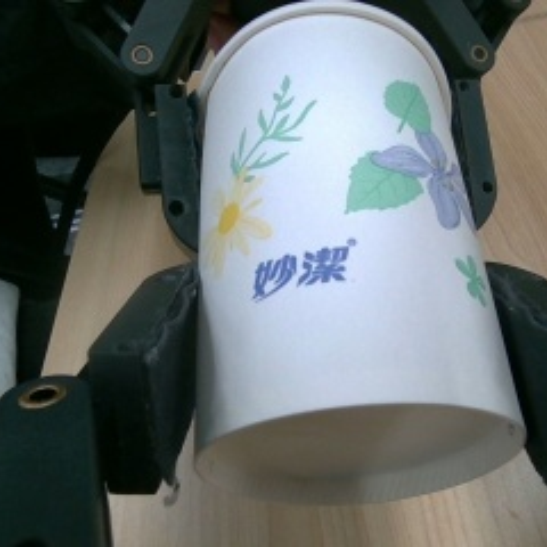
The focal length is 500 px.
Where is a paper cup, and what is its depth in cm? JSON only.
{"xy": [358, 406], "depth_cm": 6.4}
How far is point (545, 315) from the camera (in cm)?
7.5
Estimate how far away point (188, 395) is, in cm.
8.1
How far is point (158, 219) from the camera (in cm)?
31.7
